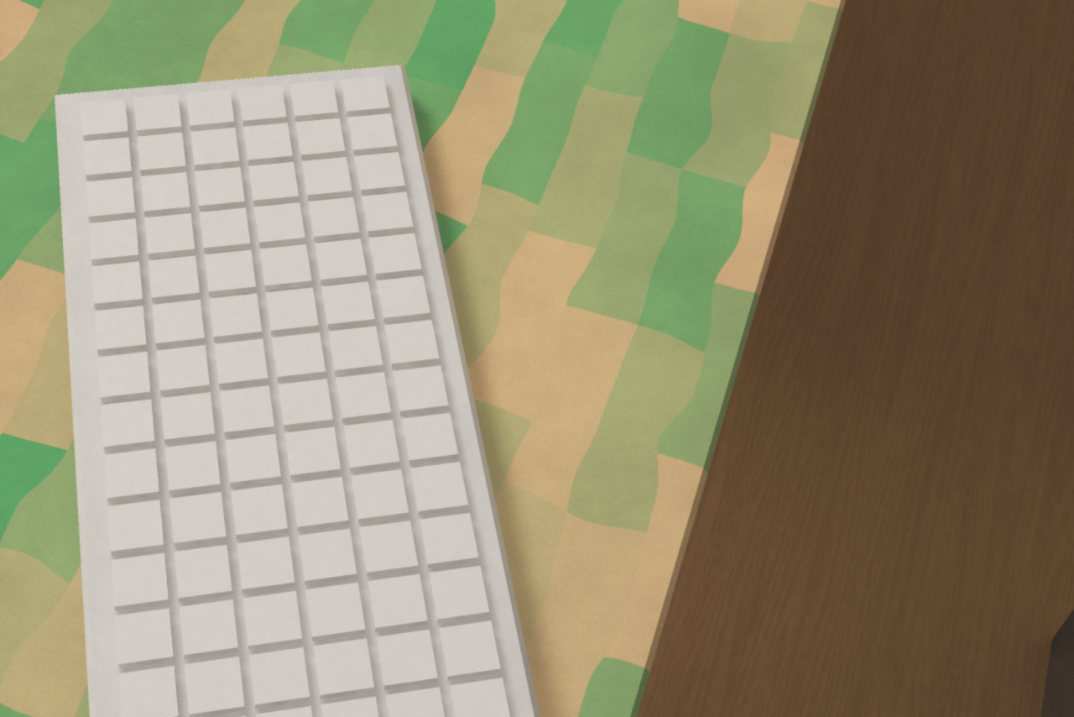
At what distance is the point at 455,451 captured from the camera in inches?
22.43

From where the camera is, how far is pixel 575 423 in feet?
1.967

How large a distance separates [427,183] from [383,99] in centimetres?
4.0

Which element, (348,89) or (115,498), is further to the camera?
(348,89)

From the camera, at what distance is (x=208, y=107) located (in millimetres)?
646

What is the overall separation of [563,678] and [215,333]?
0.163m

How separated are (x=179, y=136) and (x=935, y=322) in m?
1.030

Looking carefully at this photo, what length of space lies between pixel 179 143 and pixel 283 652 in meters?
0.205

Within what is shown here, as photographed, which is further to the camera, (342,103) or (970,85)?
(970,85)

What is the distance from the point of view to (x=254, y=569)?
540mm

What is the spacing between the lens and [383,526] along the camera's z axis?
0.552m

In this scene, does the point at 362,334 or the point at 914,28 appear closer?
the point at 362,334

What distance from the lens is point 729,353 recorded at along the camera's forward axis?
2.039ft

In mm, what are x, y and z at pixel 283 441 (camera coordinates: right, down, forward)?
(-82, 27, 570)

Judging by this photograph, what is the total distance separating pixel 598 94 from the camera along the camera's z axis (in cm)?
68.8

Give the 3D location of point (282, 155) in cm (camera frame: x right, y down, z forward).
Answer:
(-9.2, -7.3, 63.5)

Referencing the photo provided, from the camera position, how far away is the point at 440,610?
53.7cm
